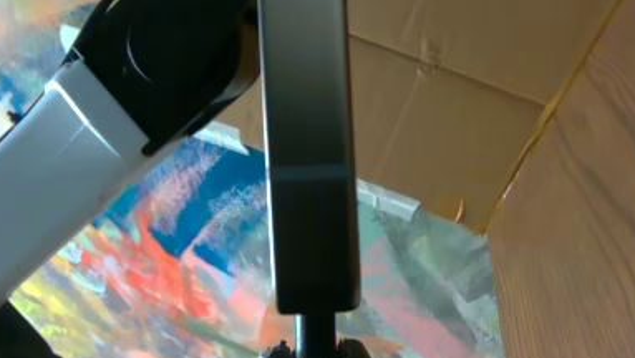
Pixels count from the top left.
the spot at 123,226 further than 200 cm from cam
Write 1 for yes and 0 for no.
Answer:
0
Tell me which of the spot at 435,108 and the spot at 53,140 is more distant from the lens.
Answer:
The spot at 435,108.
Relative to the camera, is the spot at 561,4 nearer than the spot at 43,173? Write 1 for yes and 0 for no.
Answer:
0
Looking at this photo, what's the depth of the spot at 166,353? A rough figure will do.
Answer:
104 cm.
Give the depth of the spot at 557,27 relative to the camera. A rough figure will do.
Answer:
64 cm.
